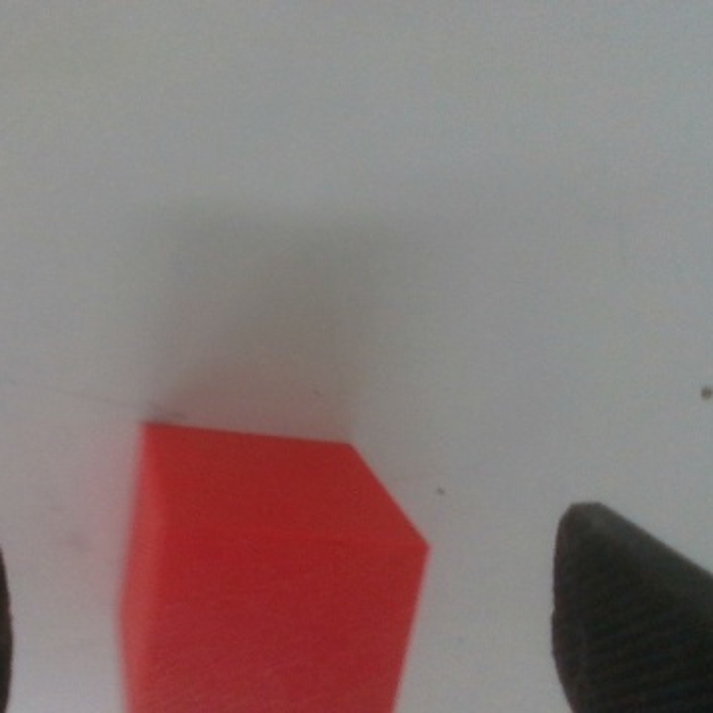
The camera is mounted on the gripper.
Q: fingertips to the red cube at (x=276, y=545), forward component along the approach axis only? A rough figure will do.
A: 14 mm
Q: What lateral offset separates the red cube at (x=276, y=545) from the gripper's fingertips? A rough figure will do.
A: 3 mm to the left
